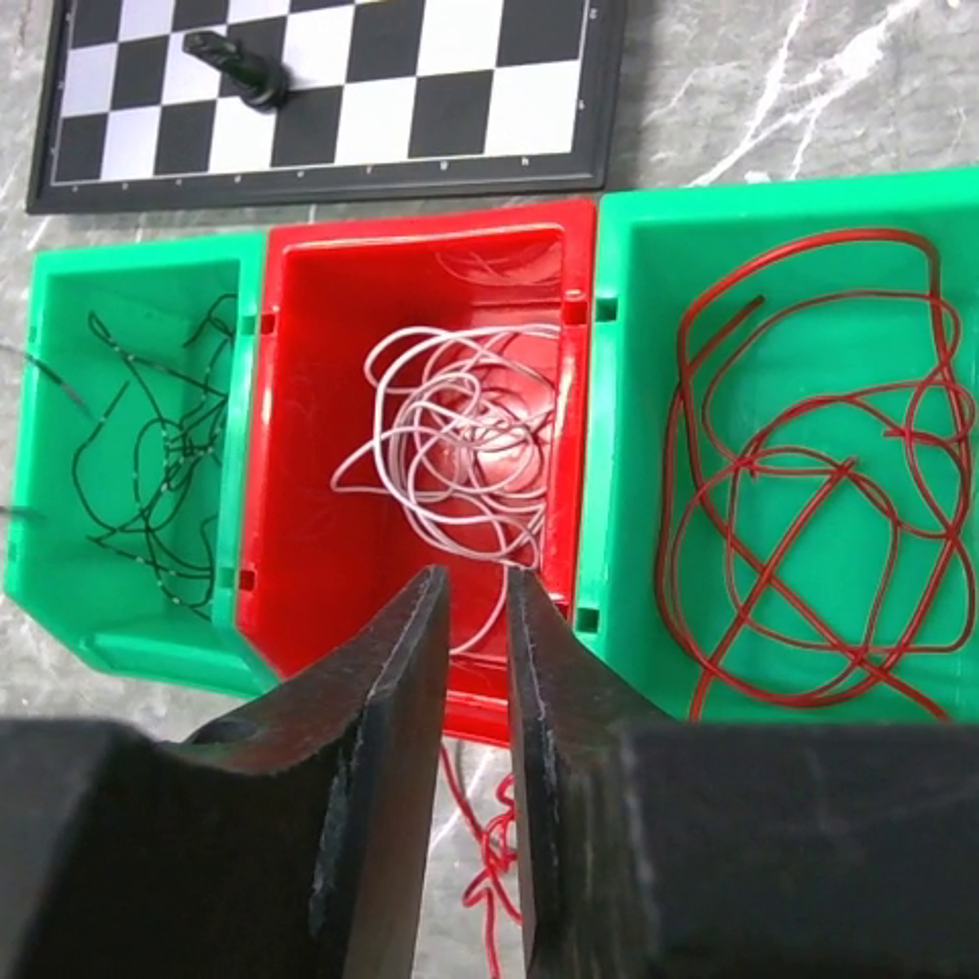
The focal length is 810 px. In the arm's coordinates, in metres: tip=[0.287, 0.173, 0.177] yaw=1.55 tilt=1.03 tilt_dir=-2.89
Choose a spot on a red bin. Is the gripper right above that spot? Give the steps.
Red bin: pixel (296, 451)
Where the gripper would land: (620, 577)
Gap right in the image ≈ -0.118 m
Gap up in the image ≈ 0.043 m
Image right, in the arm's axes = (cos(yaw), sin(yaw)) = (cos(1.55), sin(1.55)) = (0.021, 1.000)
Image up, in the arm's axes = (-sin(yaw), cos(yaw)) = (-1.000, 0.021)
Move = gap right × image right + gap up × image up = -0.118 × (0.021, 1.000) + 0.043 × (-1.000, 0.021) = (-0.045, -0.117) m
Goal = tip + move = (0.287, 0.173) + (-0.045, -0.117) = (0.242, 0.056) m
Distance to move = √((-0.045)² + (-0.117)²) = 0.125 m
Lined up (within 0.02 m)? 0.125 ≥ 0.02, so no
